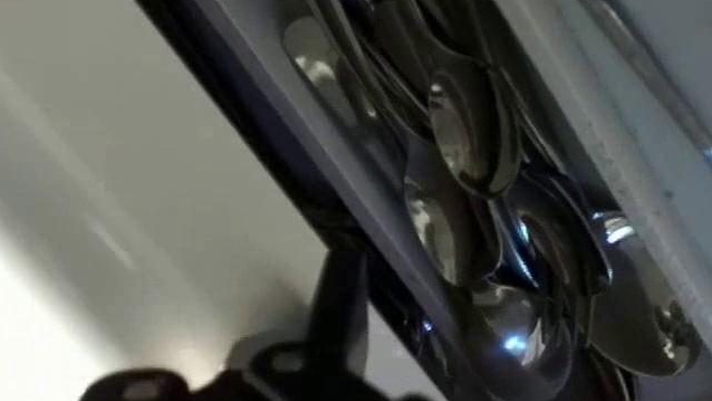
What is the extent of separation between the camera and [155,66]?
153mm

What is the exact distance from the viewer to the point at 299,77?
26.9cm

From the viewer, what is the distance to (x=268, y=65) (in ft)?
0.864

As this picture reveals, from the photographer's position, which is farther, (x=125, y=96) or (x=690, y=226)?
(x=690, y=226)

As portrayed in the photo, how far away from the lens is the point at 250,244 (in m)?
0.153

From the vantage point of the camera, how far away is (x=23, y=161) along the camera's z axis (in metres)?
0.128

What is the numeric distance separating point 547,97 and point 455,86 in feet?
0.096

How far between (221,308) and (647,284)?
0.564 feet

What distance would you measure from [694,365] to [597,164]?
0.270ft

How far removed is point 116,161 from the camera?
0.137 meters

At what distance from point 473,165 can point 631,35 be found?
6.5 cm

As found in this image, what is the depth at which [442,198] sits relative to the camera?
0.897 feet

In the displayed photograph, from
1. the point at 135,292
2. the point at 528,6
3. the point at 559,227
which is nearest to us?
the point at 135,292

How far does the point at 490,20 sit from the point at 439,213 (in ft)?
0.217

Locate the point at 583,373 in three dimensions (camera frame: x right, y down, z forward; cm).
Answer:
(8.0, 6.1, 28.2)

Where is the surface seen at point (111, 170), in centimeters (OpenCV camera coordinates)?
(-3.9, -0.5, 13.5)

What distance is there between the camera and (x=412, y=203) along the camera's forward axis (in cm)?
27.7

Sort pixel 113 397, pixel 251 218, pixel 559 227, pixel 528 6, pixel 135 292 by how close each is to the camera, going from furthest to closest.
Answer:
pixel 559 227
pixel 528 6
pixel 251 218
pixel 135 292
pixel 113 397

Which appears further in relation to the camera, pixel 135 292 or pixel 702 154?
pixel 702 154

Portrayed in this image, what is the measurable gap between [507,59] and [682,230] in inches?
3.33

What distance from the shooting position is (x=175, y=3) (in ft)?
0.852

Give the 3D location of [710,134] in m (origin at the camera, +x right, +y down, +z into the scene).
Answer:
(0.116, -0.021, 0.258)

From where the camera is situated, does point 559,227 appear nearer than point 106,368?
No
